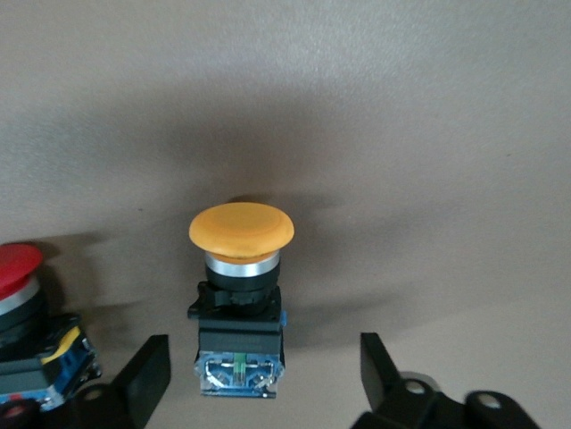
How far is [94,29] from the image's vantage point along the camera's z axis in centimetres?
12.6

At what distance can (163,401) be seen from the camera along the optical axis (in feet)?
0.600

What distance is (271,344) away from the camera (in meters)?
0.140

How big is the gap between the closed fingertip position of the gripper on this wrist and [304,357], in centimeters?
2.8

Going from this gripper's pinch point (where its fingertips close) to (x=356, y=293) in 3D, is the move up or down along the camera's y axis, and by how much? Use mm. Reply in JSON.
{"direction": "up", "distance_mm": 22}

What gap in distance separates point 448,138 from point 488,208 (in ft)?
0.129

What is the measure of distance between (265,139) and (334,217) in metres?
0.045

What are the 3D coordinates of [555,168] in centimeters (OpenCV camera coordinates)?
(11.8, -2.1, 15.1)

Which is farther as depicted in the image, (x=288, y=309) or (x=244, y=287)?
(x=288, y=309)

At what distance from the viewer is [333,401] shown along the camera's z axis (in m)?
0.188

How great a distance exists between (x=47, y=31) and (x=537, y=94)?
192mm

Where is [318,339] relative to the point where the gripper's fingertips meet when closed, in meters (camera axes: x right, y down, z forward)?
(0.027, 0.003, 0.011)

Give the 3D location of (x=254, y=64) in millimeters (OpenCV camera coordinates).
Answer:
(-13, -58, 132)

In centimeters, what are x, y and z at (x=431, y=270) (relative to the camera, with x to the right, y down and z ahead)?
(6.9, 2.6, 16.5)

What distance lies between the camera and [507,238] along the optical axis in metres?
0.161

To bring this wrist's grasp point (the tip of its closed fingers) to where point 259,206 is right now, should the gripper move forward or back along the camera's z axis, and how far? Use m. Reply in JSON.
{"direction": "back", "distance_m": 0.021}

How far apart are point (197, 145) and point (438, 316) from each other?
0.142 metres

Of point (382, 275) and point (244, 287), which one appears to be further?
point (382, 275)

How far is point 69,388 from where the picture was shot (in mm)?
151

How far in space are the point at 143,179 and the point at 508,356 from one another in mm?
205

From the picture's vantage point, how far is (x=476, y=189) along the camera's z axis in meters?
0.153

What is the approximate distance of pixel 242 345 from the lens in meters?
0.139

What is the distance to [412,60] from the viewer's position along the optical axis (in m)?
0.134

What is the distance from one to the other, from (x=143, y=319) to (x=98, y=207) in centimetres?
5.8

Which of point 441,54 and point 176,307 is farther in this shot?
point 176,307
